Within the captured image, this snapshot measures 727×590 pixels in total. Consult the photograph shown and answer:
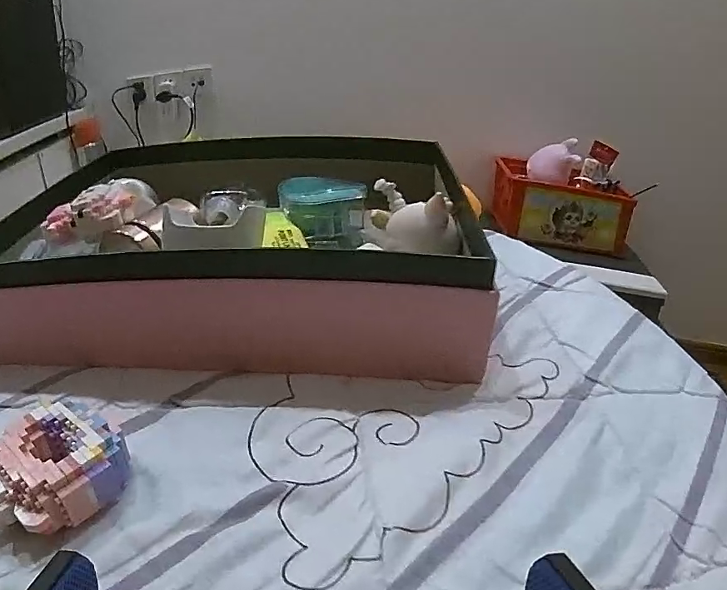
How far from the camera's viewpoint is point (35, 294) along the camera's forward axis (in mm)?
207

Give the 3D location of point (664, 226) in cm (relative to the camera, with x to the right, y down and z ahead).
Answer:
(90.6, -25.4, 135.9)

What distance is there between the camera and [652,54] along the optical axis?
3.711 feet

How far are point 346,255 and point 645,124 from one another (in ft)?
4.549

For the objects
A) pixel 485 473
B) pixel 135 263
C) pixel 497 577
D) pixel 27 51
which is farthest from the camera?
pixel 27 51

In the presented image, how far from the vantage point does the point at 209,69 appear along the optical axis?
1.231 metres

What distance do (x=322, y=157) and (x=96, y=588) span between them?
36.5 cm

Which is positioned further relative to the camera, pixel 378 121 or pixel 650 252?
pixel 650 252

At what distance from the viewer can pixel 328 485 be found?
16.7cm

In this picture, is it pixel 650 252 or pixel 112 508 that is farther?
pixel 650 252

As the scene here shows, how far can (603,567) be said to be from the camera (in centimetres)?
13.7

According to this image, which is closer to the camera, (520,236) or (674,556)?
(674,556)

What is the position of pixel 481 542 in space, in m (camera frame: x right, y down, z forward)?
(0.040, 0.077, 0.147)

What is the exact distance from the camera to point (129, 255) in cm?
20.2

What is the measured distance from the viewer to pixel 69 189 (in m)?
0.344

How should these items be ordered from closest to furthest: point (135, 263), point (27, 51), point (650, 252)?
point (135, 263) < point (27, 51) < point (650, 252)

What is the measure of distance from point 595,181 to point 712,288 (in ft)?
2.101

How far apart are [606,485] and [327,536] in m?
0.106

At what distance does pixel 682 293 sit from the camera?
4.753ft

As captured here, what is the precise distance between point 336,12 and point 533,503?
1277 millimetres

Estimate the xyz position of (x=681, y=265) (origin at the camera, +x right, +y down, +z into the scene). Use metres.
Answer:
(1.002, -0.151, 1.405)

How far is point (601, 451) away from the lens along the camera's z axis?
0.184 m

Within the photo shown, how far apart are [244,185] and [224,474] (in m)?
0.292
